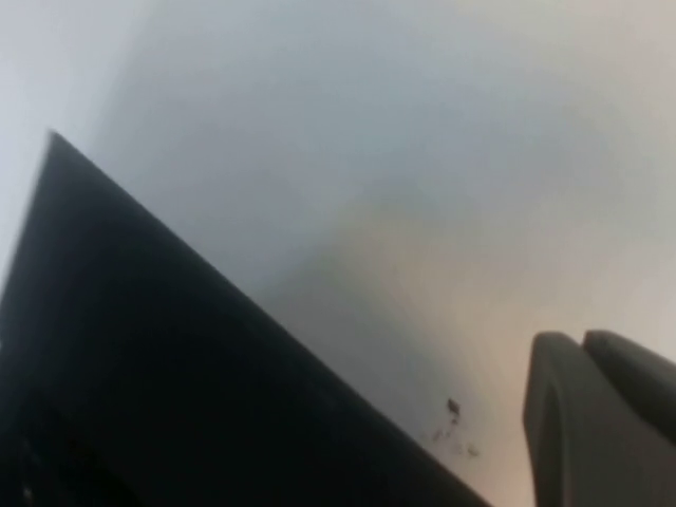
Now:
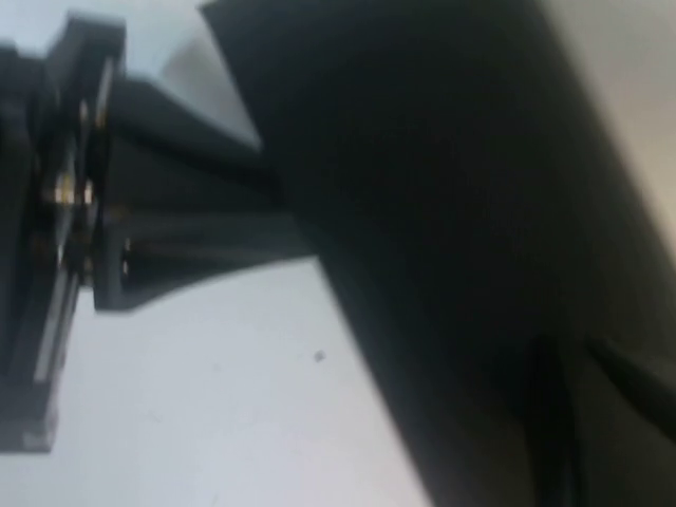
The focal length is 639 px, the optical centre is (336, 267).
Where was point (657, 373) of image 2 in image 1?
on the gripper
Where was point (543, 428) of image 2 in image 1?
on the gripper
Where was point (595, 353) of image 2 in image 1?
on the gripper
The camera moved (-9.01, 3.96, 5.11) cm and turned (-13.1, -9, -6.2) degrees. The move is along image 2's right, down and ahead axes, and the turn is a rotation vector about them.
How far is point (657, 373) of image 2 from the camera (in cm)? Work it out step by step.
Match in image 1: it moves with the camera, so can't triangulate
Estimated depth ≈ 9.9 cm
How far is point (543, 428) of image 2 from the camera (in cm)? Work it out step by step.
Match in image 1: it moves with the camera, so can't triangulate
Estimated depth ≈ 10.9 cm
